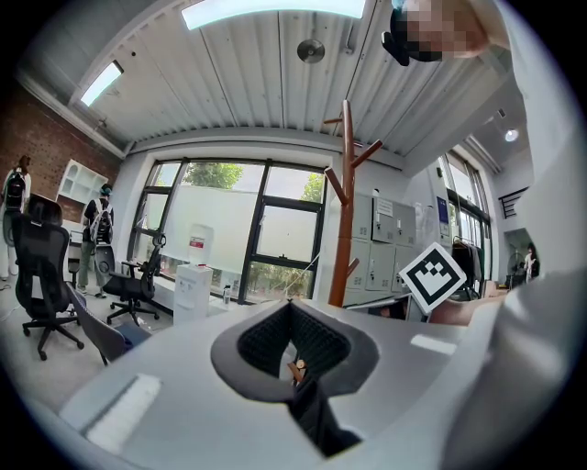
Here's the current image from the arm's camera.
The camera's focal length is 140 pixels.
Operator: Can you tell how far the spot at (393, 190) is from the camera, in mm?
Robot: That's 1818 mm.
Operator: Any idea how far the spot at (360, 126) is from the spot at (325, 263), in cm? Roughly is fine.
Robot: That's roughly 192 cm.
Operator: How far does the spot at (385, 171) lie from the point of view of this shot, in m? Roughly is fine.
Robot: The camera is 1.87 m from the spot at (385, 171).
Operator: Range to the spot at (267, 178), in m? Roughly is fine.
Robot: 2.07 m, roughly.
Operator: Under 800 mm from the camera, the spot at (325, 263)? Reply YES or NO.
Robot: NO
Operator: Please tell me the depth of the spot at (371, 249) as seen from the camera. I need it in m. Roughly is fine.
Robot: The depth is 1.17 m.
